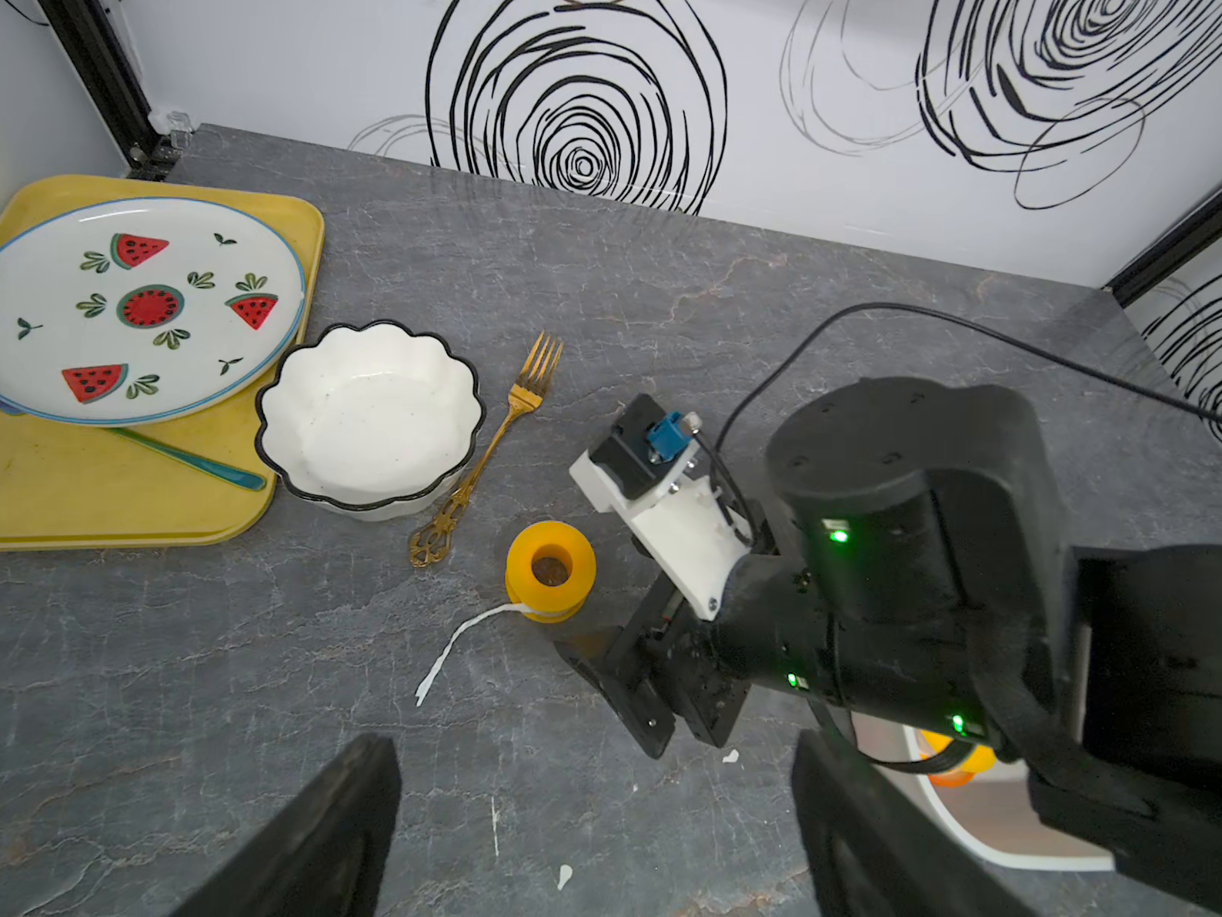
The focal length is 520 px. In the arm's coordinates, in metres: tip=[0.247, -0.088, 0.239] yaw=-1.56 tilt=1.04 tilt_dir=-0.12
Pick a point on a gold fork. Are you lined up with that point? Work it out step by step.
Gold fork: pixel (492, 449)
Where the gripper would land if lowered vertically: (505, 785)
Offset right in the image ≈ -0.029 m
Offset up in the image ≈ 0.203 m
Image right, in the arm's axes = (cos(yaw), sin(yaw)) = (cos(-1.56), sin(-1.56)) = (0.011, -1.000)
Image up, in the arm's axes = (-sin(yaw), cos(yaw)) = (1.000, 0.011)
Move = offset right × image right + offset up × image up = -0.029 × (0.011, -1.000) + 0.203 × (1.000, 0.011) = (0.203, 0.031) m
Target = tip + move = (0.247, -0.088) + (0.203, 0.031) = (0.450, -0.057) m
Length of the move = √(0.203² + 0.031²) = 0.205 m
Lined up (within 0.02 m)? 0.205 ≥ 0.02, so no
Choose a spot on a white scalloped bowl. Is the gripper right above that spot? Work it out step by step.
White scalloped bowl: pixel (371, 417)
Where the gripper would land if lowered vertically: (505, 785)
Offset right in the image ≈ -0.117 m
Offset up in the image ≈ 0.214 m
Image right, in the arm's axes = (cos(yaw), sin(yaw)) = (cos(-1.56), sin(-1.56)) = (0.011, -1.000)
Image up, in the arm's axes = (-sin(yaw), cos(yaw)) = (1.000, 0.011)
Move = offset right × image right + offset up × image up = -0.117 × (0.011, -1.000) + 0.214 × (1.000, 0.011) = (0.213, 0.119) m
Target = tip + move = (0.247, -0.088) + (0.213, 0.119) = (0.460, 0.031) m
Length of the move = √(0.213² + 0.119²) = 0.244 m
Lined up (within 0.02 m)? 0.244 ≥ 0.02, so no
